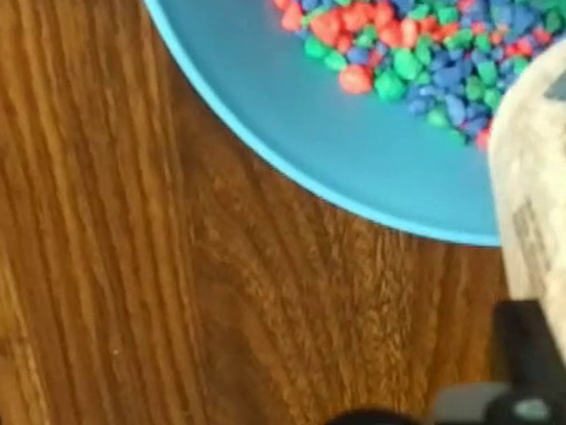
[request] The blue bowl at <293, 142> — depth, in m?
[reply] Close to 0.250 meters.
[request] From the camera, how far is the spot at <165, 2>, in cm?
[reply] Estimated at 23.0 centimeters.
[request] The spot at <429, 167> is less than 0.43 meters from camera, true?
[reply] Yep
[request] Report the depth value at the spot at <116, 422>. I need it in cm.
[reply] 39.5 centimeters.
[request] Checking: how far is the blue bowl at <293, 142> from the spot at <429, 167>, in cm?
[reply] My estimate is 3.7 centimeters.
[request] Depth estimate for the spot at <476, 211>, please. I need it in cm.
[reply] The spot at <476, 211> sits about 25.5 centimeters away.
